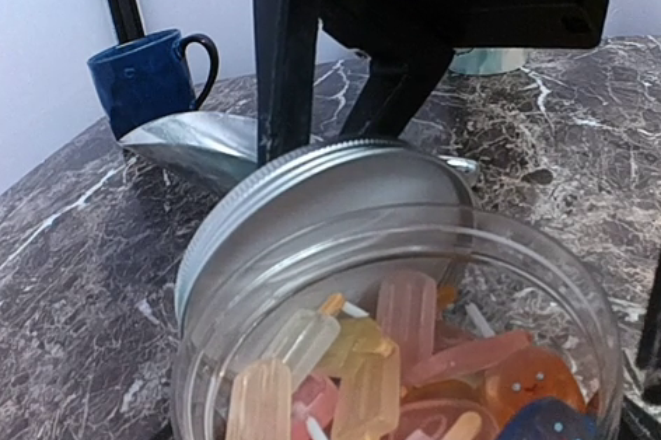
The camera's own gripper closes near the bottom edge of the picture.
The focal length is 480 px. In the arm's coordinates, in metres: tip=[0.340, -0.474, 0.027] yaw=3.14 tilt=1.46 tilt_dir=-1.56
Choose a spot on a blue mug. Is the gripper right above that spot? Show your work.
Blue mug: pixel (143, 76)
Where the gripper would land: (410, 432)
Error right in the picture ≈ -0.211 m
Error up in the picture ≈ 0.292 m
Picture right, in the arm's axes = (cos(yaw), sin(yaw)) = (cos(3.14), sin(3.14)) = (-1.000, 0.002)
Picture up, in the arm's axes = (-sin(yaw), cos(yaw)) = (-0.002, -1.000)
Move = error right * picture right + error up * picture up = -0.211 * (-1.000, 0.002) + 0.292 * (-0.002, -1.000) = (0.210, -0.292) m
Target = tip + move = (0.340, -0.474) + (0.210, -0.292) = (0.550, -0.766) m
Length of the move = sqrt(0.210^2 + (-0.292)^2) = 0.360 m
Lined up (within 0.02 m)? 0.360 >= 0.02, so no
